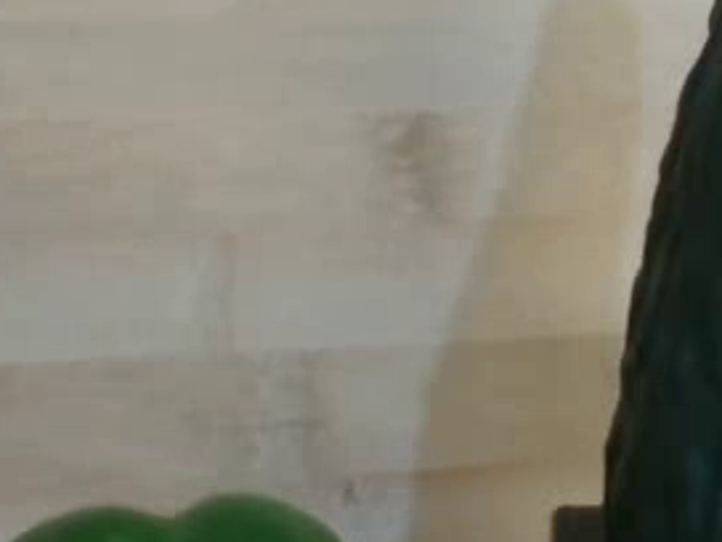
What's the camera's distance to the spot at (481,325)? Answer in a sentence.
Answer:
The z-distance from the camera to the spot at (481,325) is 302 mm.
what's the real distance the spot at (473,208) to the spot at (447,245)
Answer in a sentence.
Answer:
A string stretched from the spot at (473,208) to the spot at (447,245) would measure 10 mm.
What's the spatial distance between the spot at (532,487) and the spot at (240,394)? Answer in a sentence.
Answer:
In the real scene, the spot at (532,487) and the spot at (240,394) are separated by 56 mm, point to point.
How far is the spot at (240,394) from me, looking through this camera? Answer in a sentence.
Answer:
From the look of it, the spot at (240,394) is 294 mm from the camera.
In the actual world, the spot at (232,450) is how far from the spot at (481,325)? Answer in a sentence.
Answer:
The 3D distance between the spot at (232,450) and the spot at (481,325) comes to 53 mm.
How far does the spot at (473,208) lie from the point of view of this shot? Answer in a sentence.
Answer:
Relative to the camera, the spot at (473,208) sits at a depth of 312 mm.
